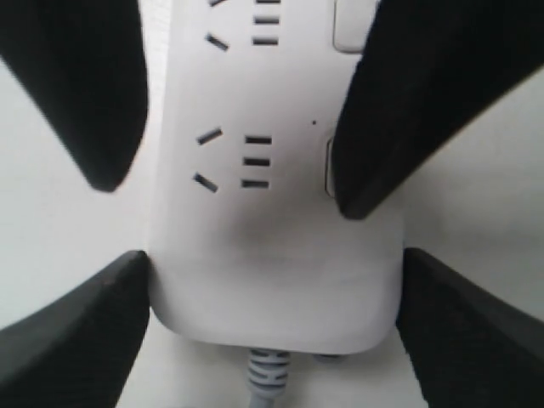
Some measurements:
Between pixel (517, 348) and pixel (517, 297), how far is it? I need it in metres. 0.072
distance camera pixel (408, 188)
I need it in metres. 0.139
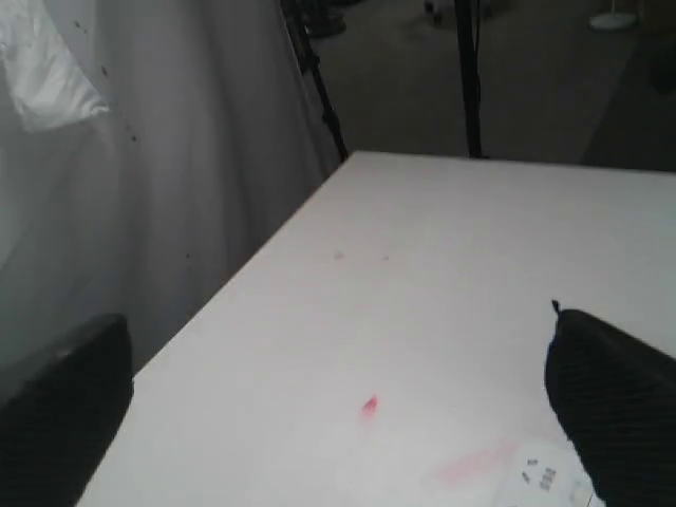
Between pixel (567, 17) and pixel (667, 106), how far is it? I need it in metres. 1.551
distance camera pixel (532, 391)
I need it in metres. 0.511
